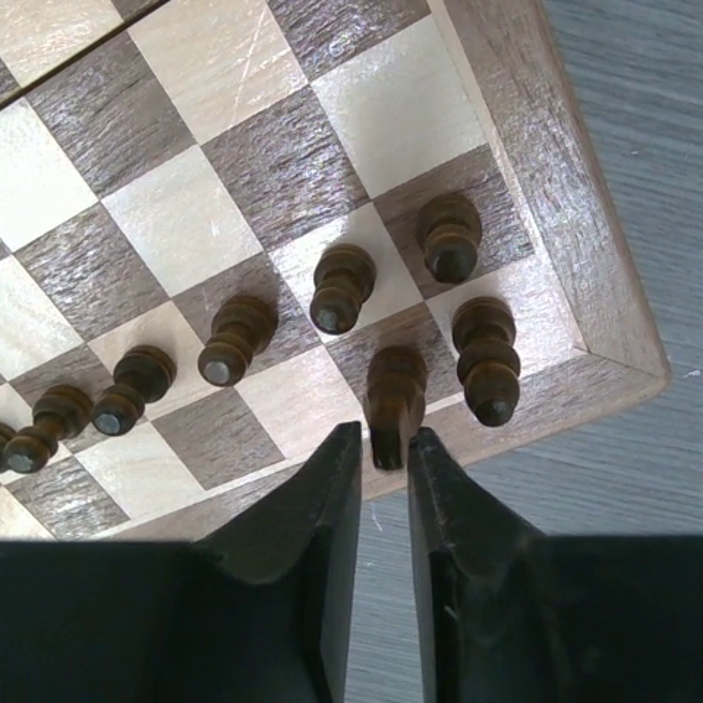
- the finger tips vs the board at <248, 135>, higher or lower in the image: Lower.
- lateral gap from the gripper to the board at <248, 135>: Left by 3 centimetres.
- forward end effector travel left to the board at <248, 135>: 5 centimetres.
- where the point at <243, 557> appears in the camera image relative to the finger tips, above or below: Below.
